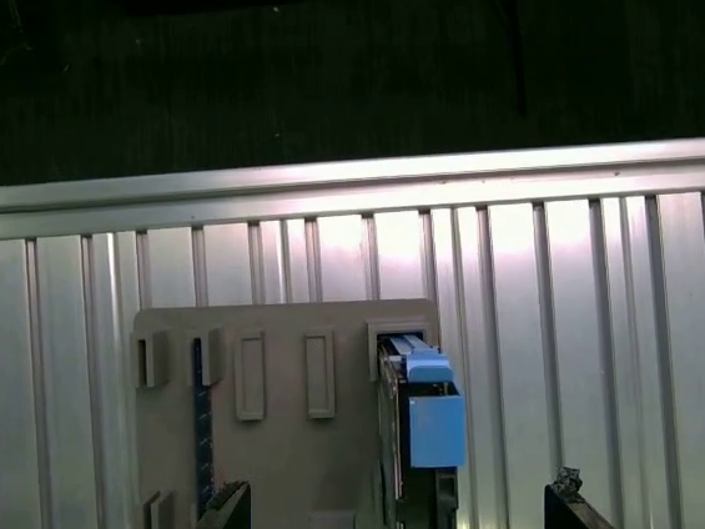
farther from camera (the point at (617, 246) vs the disk at (421, 412)) = point at (617, 246)
nearest pick (the point at (434, 426), the point at (407, 154)) = point at (434, 426)
the disk at (421, 412) → the point at (617, 246) length (centimetres) = 23
farther one between the point at (149, 253) and the point at (432, 0) = point at (432, 0)
